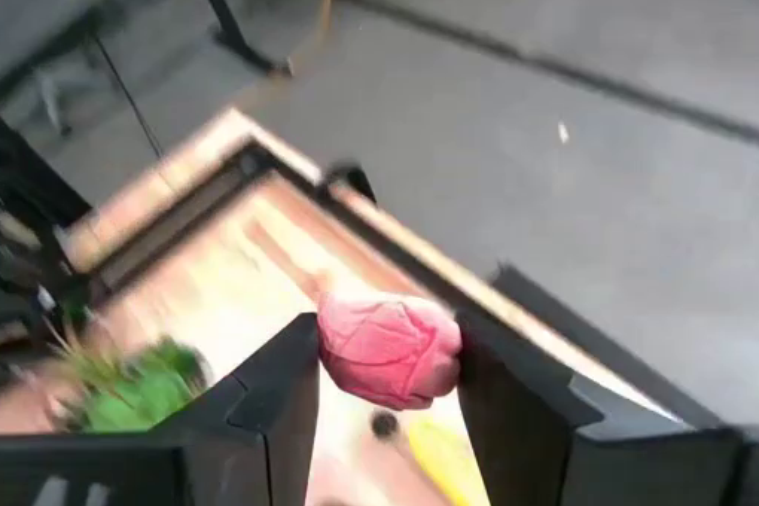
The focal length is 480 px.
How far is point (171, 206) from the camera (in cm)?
70.1
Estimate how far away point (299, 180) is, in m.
0.668
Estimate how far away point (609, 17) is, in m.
2.042
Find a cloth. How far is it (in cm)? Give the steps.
Pixel: (389, 332)
Opposite edges: (384, 405), (391, 293)
Apparent span = sqrt((391 - 384)^2 + (405 - 293)^2) = 112 px
True span: about 2.2 cm
Depth = focal length * true span / apparent span = 480 * 2.2 / 112 = 9.4 cm
